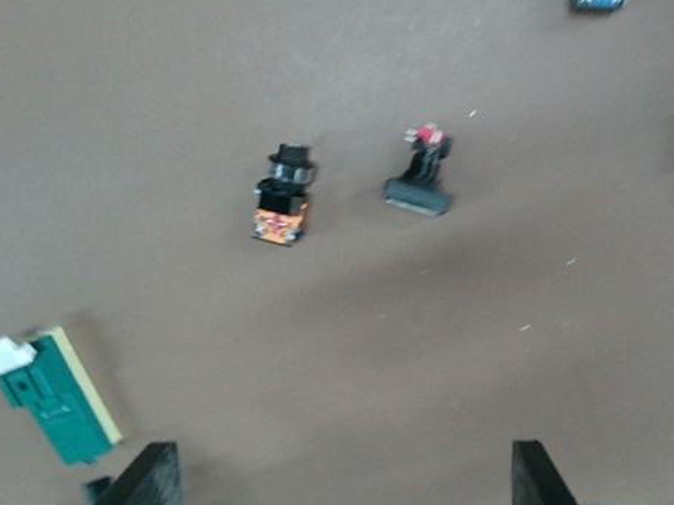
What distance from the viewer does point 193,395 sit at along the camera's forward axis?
1.743ft

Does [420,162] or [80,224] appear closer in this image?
[420,162]

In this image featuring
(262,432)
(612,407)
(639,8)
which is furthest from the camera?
(262,432)

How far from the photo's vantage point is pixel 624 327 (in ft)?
1.508

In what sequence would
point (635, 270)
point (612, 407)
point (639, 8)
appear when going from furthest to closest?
point (612, 407)
point (635, 270)
point (639, 8)

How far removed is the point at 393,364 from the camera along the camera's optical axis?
19.55 inches

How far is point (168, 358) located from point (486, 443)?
0.297 metres

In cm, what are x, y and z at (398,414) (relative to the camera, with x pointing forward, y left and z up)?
(50.8, -5.5, -14.5)

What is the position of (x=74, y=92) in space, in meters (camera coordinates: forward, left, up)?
(0.474, 0.211, 0.129)

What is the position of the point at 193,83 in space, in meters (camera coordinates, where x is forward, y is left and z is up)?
(0.458, 0.112, 0.133)

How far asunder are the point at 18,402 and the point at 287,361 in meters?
0.228

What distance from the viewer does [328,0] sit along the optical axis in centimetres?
42.8

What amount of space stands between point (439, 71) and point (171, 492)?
0.364m

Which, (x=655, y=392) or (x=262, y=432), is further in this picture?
(x=262, y=432)

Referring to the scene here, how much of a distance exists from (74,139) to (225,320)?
0.195 metres

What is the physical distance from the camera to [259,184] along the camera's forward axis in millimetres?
444

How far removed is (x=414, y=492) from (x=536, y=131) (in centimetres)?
34.3

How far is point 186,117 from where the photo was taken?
46.6cm

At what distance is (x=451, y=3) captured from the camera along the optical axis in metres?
0.416

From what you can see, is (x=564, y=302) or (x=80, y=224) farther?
(x=80, y=224)

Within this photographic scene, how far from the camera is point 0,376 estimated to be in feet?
1.632

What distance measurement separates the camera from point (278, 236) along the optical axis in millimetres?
456

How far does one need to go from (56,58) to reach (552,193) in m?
0.409
